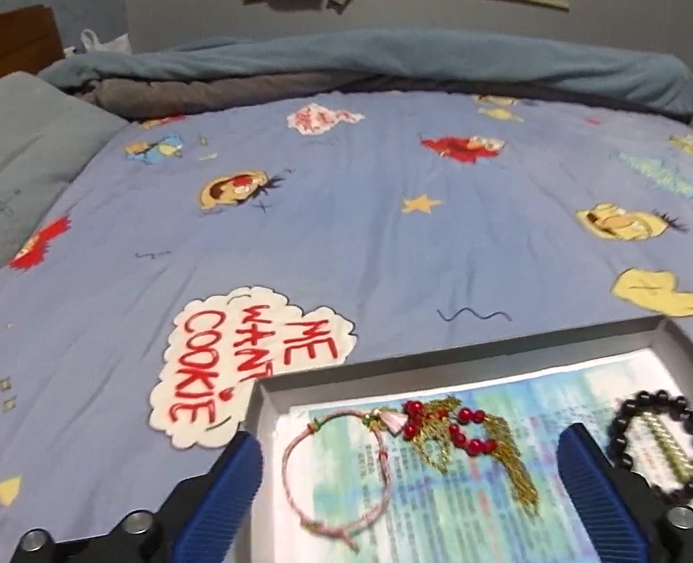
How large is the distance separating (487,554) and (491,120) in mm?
754

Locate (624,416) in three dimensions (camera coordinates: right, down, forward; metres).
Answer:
(0.172, 0.082, 0.210)

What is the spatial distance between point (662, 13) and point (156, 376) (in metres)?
2.733

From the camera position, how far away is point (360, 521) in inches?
7.82

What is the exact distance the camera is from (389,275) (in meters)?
0.370

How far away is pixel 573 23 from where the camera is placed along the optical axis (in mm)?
1683

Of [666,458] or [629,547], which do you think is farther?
[666,458]

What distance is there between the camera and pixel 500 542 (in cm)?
17.6

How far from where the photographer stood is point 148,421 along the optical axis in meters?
0.261

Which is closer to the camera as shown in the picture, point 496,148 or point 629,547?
point 629,547

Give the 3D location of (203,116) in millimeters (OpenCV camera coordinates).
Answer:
(-333, -375, 868)

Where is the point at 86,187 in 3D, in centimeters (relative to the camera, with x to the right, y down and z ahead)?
(-45.3, -16.9, 61.1)

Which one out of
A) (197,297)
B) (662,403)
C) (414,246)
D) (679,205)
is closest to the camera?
(662,403)

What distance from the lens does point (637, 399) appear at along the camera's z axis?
0.218 m

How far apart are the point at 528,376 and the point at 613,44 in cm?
239.4

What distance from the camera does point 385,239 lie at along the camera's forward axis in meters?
0.418

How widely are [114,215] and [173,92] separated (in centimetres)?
55.2

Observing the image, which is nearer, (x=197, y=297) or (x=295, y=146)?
(x=197, y=297)

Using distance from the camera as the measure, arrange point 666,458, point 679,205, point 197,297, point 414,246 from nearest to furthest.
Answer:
point 666,458, point 197,297, point 414,246, point 679,205

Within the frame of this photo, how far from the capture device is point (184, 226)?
1.581 feet

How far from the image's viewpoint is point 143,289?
1.262 feet

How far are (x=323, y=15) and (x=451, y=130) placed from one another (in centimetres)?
156.0

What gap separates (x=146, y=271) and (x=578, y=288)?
16.67 inches
